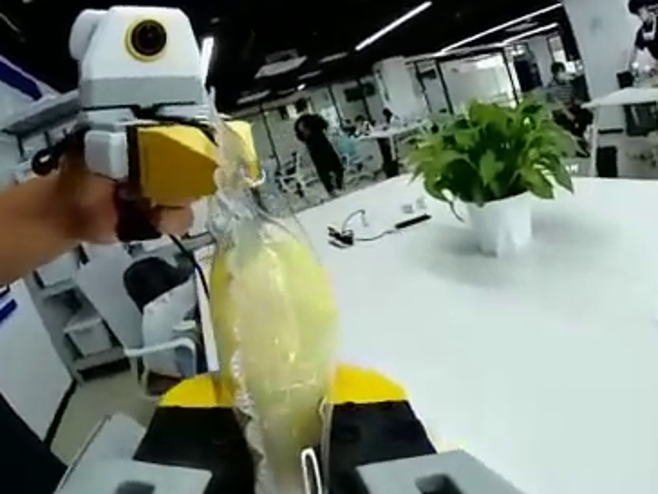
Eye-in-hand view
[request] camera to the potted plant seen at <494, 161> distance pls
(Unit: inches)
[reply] 25.3 inches.
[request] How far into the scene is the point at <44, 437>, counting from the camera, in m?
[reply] 1.541 meters.
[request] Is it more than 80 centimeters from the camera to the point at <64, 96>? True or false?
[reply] True.
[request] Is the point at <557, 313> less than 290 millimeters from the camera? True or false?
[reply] False.
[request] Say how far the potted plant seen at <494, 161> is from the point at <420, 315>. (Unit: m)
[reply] 0.309 meters.
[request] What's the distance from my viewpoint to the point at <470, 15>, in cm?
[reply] 477.8 centimeters.
